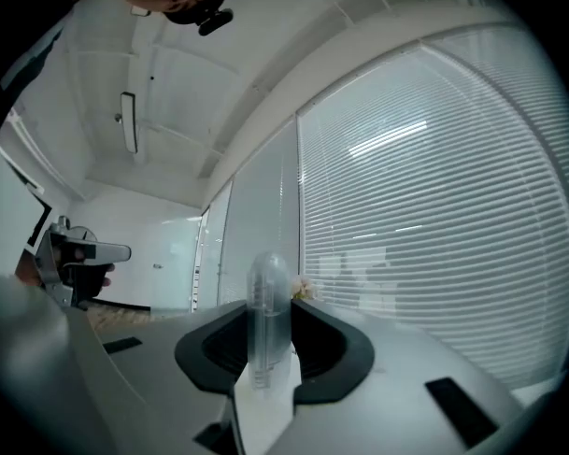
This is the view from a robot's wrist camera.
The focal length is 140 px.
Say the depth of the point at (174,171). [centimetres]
about 230.4 cm

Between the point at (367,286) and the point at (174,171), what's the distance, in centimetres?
about 341.0 cm

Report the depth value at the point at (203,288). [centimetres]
about 176.5 cm

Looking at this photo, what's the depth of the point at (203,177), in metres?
about 2.689 m

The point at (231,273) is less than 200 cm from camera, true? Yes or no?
yes

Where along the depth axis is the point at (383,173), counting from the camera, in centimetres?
about 41.2 cm

